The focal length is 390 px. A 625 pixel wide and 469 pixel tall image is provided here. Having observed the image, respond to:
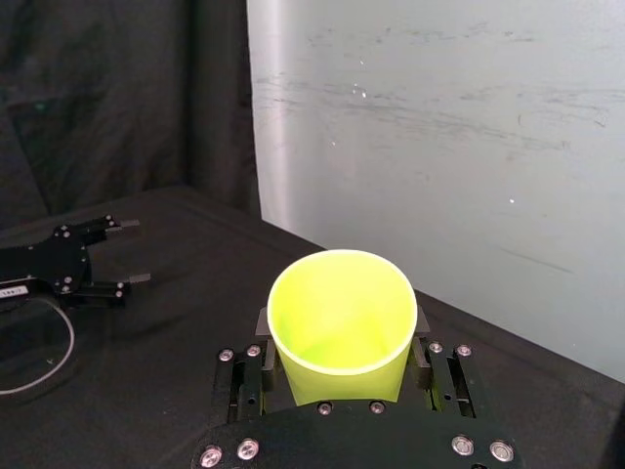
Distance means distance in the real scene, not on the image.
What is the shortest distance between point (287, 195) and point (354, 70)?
0.40m

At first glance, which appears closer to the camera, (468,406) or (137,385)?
(468,406)

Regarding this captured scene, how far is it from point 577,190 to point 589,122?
0.09 m

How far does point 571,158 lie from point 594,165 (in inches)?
1.13

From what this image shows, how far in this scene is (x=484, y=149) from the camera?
61.8 cm

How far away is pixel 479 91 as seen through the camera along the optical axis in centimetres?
59.4

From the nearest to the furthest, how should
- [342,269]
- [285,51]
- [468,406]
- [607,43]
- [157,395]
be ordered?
[468,406]
[342,269]
[157,395]
[607,43]
[285,51]

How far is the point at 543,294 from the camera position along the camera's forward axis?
0.63m

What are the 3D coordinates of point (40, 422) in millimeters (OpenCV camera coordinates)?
(-236, 155, 326)

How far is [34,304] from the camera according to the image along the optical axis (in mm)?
472

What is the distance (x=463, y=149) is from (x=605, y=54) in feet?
0.72

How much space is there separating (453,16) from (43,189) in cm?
75.5

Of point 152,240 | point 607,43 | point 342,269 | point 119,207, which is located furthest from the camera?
point 119,207

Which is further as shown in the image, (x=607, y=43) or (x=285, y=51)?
(x=285, y=51)

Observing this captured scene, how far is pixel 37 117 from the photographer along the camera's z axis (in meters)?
0.65

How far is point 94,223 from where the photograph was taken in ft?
1.29

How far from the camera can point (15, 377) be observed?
36.9cm

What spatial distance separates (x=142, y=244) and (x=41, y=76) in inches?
13.09

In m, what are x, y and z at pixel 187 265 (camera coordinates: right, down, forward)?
(-0.185, 0.035, 0.550)

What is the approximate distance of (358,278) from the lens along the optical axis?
183 mm

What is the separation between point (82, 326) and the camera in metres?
0.43

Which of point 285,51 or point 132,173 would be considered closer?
point 132,173

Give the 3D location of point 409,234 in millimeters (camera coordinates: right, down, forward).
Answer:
(192, -12, 792)
